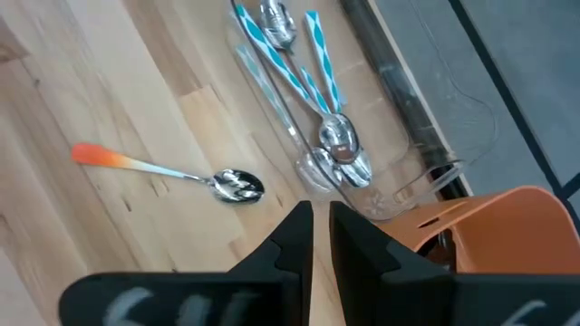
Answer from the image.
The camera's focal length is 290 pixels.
Advance the TCP 300 millimetres along its approach direction: would it remain short of the orange-handled spoon @ (167,172)? Yes or no?
Answer:
no
Should the end effector go left or right so it's aligned with the orange-handled spoon @ (167,172)?
Answer:
left
